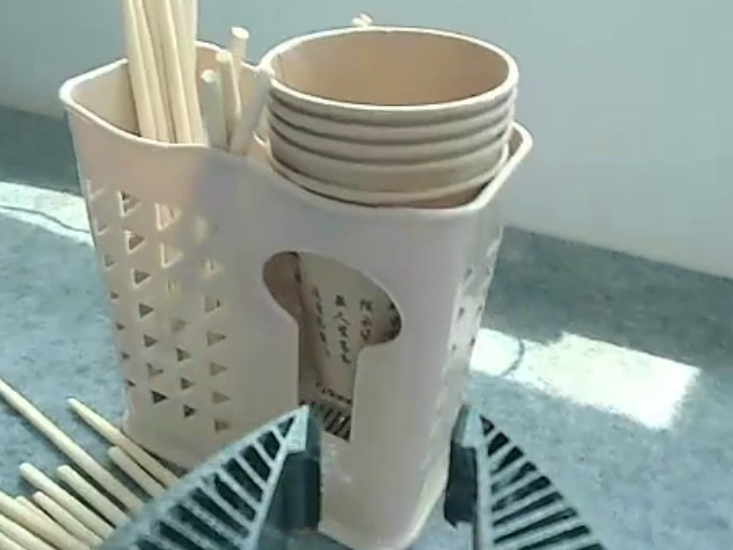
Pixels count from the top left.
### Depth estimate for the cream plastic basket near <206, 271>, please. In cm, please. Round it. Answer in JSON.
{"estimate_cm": 25}

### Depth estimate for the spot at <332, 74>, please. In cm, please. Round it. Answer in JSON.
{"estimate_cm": 25}

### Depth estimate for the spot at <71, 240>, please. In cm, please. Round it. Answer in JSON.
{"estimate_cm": 45}

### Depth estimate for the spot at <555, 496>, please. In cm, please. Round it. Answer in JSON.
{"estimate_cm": 10}

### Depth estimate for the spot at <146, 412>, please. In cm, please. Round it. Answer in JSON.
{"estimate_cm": 31}

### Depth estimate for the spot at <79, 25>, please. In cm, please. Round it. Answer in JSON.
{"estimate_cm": 54}

